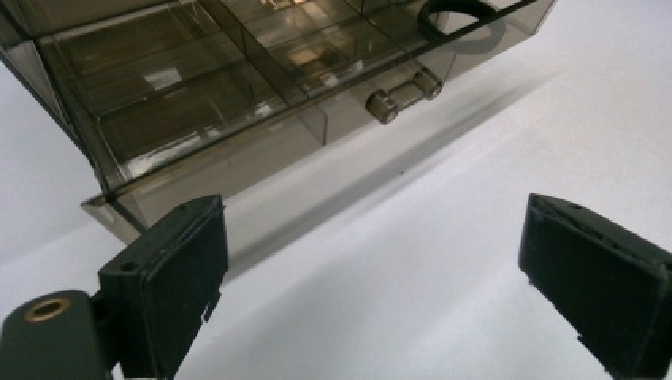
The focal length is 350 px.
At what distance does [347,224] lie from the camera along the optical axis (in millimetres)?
162

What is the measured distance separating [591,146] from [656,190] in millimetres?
37

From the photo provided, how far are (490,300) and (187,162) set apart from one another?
0.128m

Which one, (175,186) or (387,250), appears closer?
(175,186)

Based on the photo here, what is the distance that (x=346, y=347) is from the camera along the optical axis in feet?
0.432

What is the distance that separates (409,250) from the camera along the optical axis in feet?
0.508

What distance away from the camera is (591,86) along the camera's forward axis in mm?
225

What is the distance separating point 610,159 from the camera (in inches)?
7.47

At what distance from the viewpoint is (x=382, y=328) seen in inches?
5.34

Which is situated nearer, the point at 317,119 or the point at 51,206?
the point at 317,119

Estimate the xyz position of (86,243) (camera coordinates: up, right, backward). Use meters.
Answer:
(-0.023, -0.110, -0.150)

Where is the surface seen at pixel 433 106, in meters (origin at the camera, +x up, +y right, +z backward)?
(0.051, 0.059, -0.208)

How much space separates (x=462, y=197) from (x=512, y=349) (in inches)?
2.78

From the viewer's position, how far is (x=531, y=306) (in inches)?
5.61

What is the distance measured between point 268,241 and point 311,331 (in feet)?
0.143

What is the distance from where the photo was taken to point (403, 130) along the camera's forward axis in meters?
0.196

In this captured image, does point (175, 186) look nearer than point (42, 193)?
Yes
